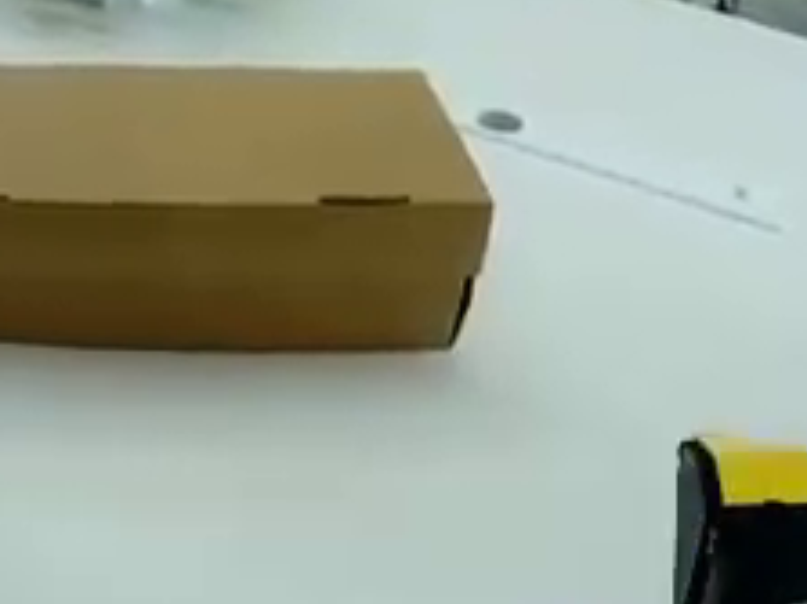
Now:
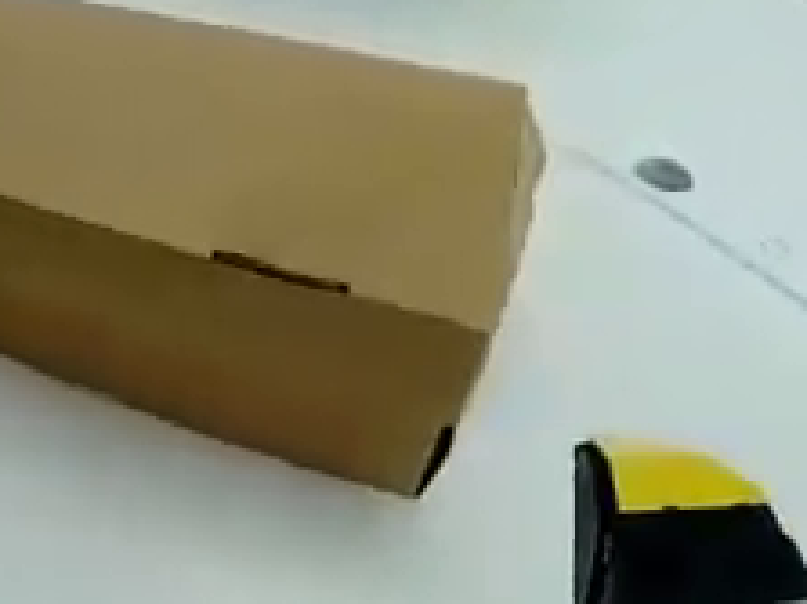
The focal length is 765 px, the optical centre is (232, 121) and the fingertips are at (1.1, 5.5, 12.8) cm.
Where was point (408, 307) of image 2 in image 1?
[446, 202]
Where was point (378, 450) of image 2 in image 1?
[416, 316]
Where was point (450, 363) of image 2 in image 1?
[472, 234]
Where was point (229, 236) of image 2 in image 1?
[310, 189]
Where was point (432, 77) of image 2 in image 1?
[357, 75]
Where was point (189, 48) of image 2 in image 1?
[168, 84]
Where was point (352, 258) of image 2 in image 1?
[397, 186]
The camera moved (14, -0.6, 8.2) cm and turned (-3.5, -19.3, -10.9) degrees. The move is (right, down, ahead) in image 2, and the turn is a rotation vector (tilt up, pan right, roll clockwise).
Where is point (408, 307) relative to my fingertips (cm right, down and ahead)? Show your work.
Same point in image 1: (446, 202)
Lens distortion: small
Without the rotation = (446, 202) rotated by (3.5, 19.3, 10.9) degrees = (742, 237)
Parallax in x = 742 - 408 = 334 px
Pixels from centre = 742 - 232 = 510 px
Depth = (focal length · move right - pixels from centre · move ahead) / parallax = (765 · 14 - 510 · 8.2) / 334 = (10710 - 4182) / 334 = 6528 / 334 = 19.5 cm
Right of the camera ≈ 4.7 cm
Down from the camera ≈ 4.9 cm
Offset = (right, down, depth) - fingertips = (4.7, 4.9, 19.5) - (1.1, 5.5, 12.8) = (3.6, -0.6, 6.7) cm
If I closed now, would that point be between the fingertips? no
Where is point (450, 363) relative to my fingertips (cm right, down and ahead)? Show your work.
Same point in image 1: (472, 234)
Lens distortion: noticeable, but triangulation still works here
Without the rotation = (472, 234) rotated by (3.5, 19.3, 10.9) degrees = (768, 281)
Parallax in x = 768 - 450 = 318 px
Pixels from centre = 768 - 232 = 536 px
Depth = (focal length · move right - pixels from centre · move ahead) / parallax = (765 · 14 - 536 · 8.2) / 318 = (10710 - 4395.2) / 318 = 6314.8 / 318 = 19.9 cm
Right of the camera ≈ 6.0 cm
Down from the camera ≈ 6.7 cm
Offset = (right, down, depth) - fingertips = (6.0, 6.7, 19.9) - (1.1, 5.5, 12.8) = (4.9, 1.2, 7.1) cm
If I closed now, would that point be between the fingertips? no
